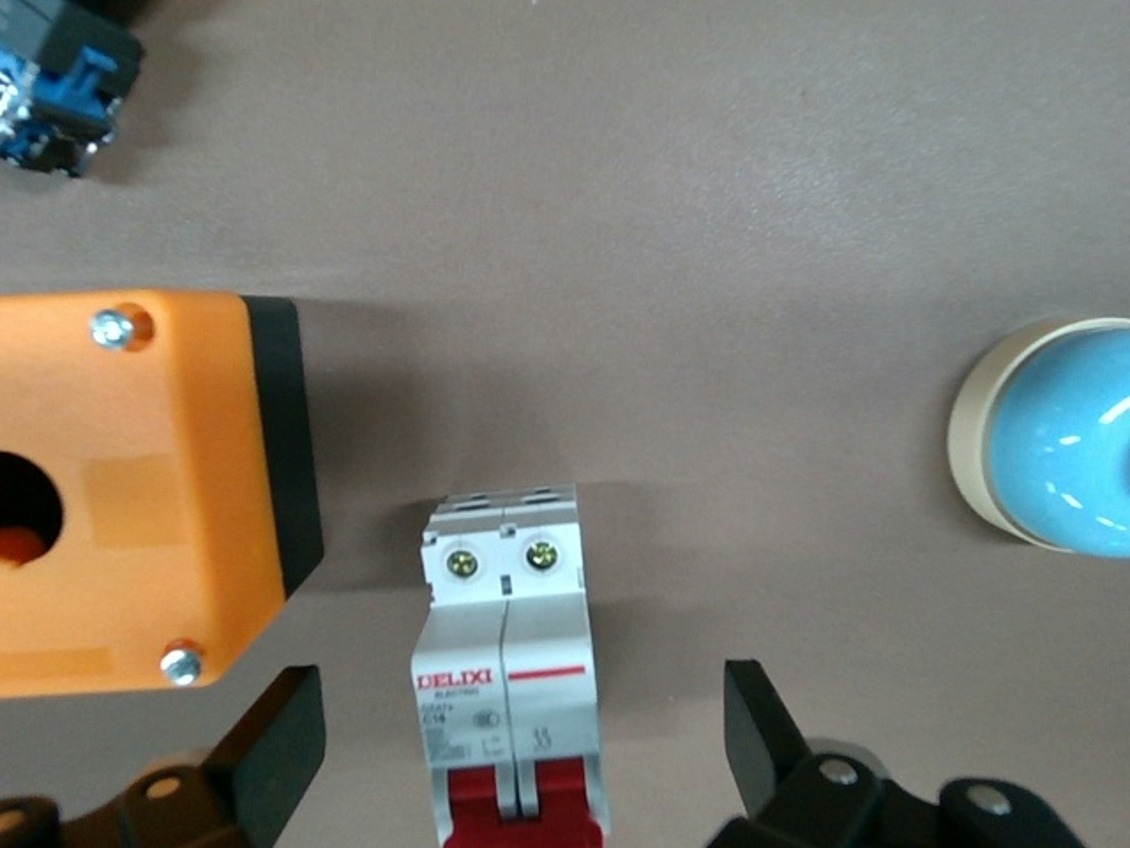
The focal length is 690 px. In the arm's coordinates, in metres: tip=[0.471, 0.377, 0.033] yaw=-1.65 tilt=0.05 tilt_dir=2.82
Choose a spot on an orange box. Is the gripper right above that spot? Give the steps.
Orange box: pixel (133, 497)
Where the gripper would land: (524, 675)
Gap right in the image ≈ -0.068 m
Gap up in the image ≈ 0.054 m
Image right, in the arm's axes = (cos(yaw), sin(yaw)) = (cos(-1.65), sin(-1.65)) = (-0.079, -0.997)
Image up, in the arm's axes = (-sin(yaw), cos(yaw)) = (0.997, -0.079)
Move = gap right × image right + gap up × image up = -0.068 × (-0.079, -0.997) + 0.054 × (0.997, -0.079) = (0.059, 0.064) m
New position = tip + move = (0.471, 0.377) + (0.059, 0.064) = (0.530, 0.441) m
Length of the move = √(0.059² + 0.064²) = 0.087 m
Lined up (within 0.02 m)? 0.087 ≥ 0.02, so no
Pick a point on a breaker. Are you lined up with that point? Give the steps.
Breaker: pixel (512, 682)
Where the gripper would land: (524, 675)
Gap right in the image ≈ 0.000 m
Gap up in the image ≈ 0.015 m
Image right, in the arm's axes = (cos(yaw), sin(yaw)) = (cos(-1.65), sin(-1.65)) = (-0.079, -0.997)
Image up, in the arm's axes = (-sin(yaw), cos(yaw)) = (0.997, -0.079)
Move = gap right × image right + gap up × image up = 0.000 × (-0.079, -0.997) + 0.015 × (0.997, -0.079) = (0.015, -0.001) m
New position = tip + move = (0.471, 0.377) + (0.015, -0.001) = (0.486, 0.376) m
Length of the move = √(0.015² + (-0.001)²) = 0.015 m
Lined up (within 0.02 m)? 0.015 < 0.02, so yes
